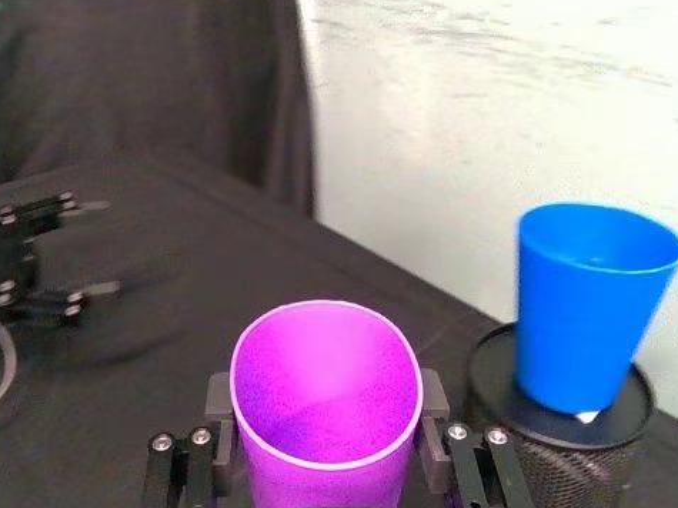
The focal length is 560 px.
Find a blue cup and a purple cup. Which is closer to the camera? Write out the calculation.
Blue cup: pixel (605, 300), depth ≈ 21.4 cm
Purple cup: pixel (327, 385), depth ≈ 17.6 cm
Compare the depths: 17.6 < 21.4
Answer: purple cup
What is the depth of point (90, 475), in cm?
34.8
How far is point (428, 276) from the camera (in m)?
0.912
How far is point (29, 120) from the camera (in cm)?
78.0
